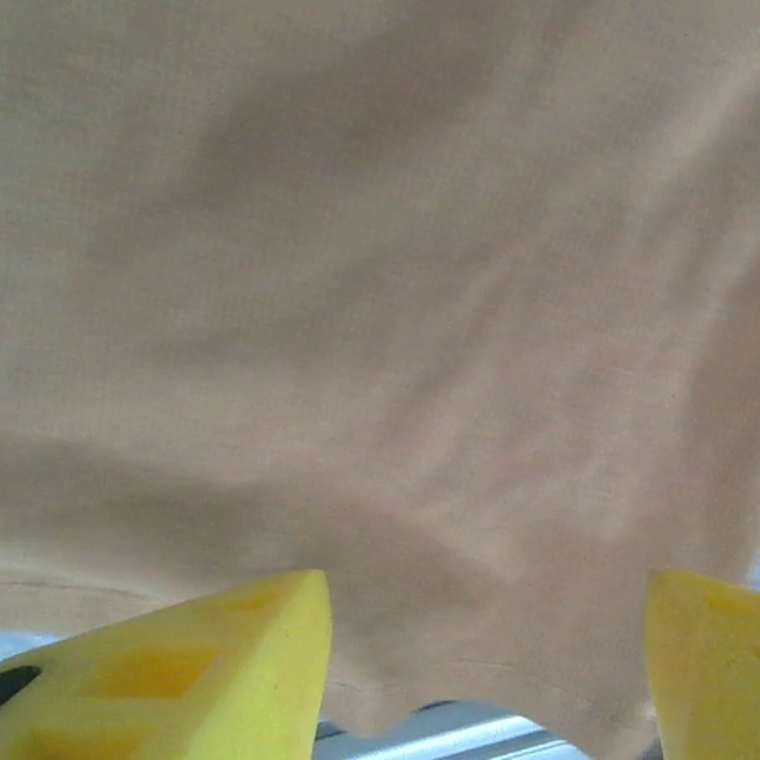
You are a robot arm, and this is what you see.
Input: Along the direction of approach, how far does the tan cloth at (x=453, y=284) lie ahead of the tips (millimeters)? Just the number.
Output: 50
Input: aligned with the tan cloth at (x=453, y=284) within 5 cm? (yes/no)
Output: yes
